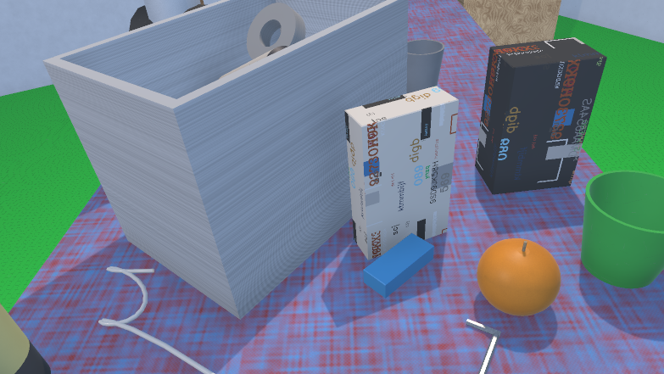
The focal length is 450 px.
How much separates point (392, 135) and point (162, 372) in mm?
287

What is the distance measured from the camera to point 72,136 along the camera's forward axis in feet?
8.353

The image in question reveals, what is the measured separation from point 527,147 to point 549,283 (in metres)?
0.192

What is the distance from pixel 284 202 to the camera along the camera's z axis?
0.423 metres

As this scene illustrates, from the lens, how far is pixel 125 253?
0.516m

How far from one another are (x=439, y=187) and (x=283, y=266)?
177 millimetres

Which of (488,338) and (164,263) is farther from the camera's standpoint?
(164,263)

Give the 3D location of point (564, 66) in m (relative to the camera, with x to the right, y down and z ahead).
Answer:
(0.233, -0.121, 0.457)

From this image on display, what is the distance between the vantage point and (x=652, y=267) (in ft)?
1.297

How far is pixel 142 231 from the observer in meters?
0.479

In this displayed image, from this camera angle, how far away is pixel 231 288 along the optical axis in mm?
402

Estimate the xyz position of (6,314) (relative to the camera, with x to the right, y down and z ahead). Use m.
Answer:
(-0.257, 0.100, 0.352)

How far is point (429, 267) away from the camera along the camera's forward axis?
461 millimetres

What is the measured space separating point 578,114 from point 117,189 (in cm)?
49.3

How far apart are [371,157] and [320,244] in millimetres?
139

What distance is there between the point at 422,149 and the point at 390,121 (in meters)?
0.051

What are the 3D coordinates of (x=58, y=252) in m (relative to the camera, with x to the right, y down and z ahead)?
(-0.321, 0.077, 0.527)

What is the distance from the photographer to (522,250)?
382mm

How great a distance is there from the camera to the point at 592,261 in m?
0.428
